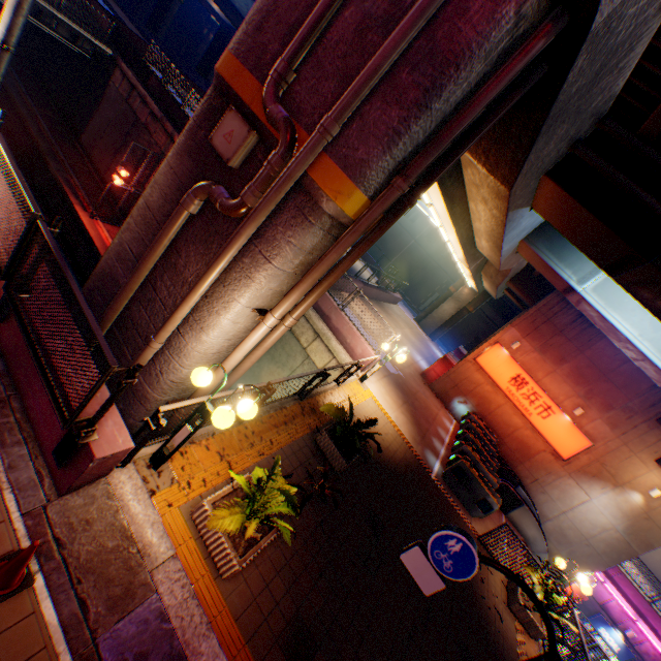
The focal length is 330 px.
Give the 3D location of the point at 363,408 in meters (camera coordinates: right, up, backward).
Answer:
(1.15, -2.76, -11.71)

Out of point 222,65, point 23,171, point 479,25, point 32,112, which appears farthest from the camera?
point 32,112

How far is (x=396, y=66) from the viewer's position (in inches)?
147

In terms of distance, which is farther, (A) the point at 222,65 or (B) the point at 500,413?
(B) the point at 500,413

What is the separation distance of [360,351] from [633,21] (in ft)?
36.7

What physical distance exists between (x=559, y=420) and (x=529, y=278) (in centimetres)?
891

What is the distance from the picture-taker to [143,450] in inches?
206

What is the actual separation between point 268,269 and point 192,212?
1.45m

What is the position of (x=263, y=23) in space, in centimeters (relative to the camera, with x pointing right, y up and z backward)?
(-91, 419, -451)

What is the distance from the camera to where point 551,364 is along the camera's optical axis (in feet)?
57.8

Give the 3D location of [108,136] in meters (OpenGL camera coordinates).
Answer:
(-14.05, 12.28, -20.95)

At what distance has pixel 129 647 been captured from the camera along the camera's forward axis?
3.64 m

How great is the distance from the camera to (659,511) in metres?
15.8

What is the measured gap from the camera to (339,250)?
460 centimetres

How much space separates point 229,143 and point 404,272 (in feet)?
148

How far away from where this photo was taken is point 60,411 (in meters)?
3.78

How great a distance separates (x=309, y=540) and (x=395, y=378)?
36.5 feet

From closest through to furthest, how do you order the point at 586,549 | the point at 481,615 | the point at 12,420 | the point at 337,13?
the point at 337,13 < the point at 12,420 < the point at 481,615 < the point at 586,549

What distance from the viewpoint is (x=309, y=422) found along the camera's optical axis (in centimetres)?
878

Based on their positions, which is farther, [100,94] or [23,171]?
[100,94]

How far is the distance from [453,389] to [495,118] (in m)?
17.5

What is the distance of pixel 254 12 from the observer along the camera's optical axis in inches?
182
